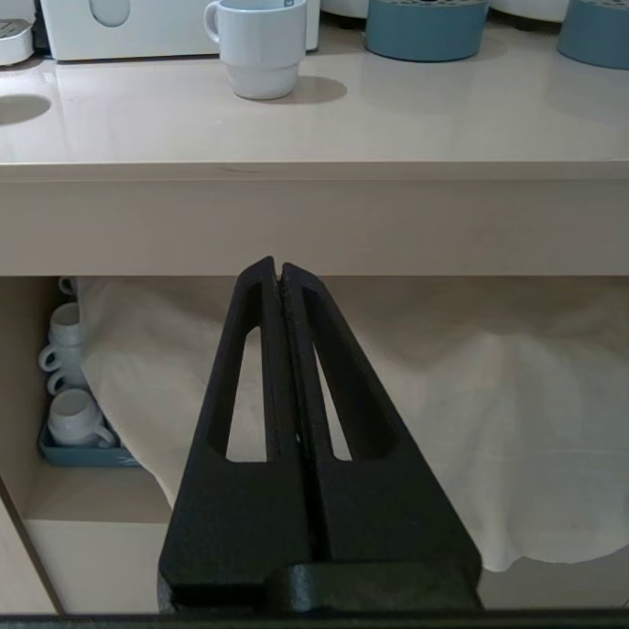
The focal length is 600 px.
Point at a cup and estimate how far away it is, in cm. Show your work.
Location: (256, 21)
Opposite edges: (219, 45), (305, 45)
Apparent span = 305 - 219 = 86 px
Physical span: about 7.3 cm
Distance from the camera = focal length * physical span / apparent span = 600 * 7.3 / 86 = 50.9 cm
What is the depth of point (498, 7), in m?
0.70
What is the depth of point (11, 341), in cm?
74.4
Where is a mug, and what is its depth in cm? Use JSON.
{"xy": [77, 428], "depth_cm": 80.4}
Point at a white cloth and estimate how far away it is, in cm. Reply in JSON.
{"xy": [508, 357], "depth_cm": 69.4}
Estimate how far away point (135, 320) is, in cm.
77.0
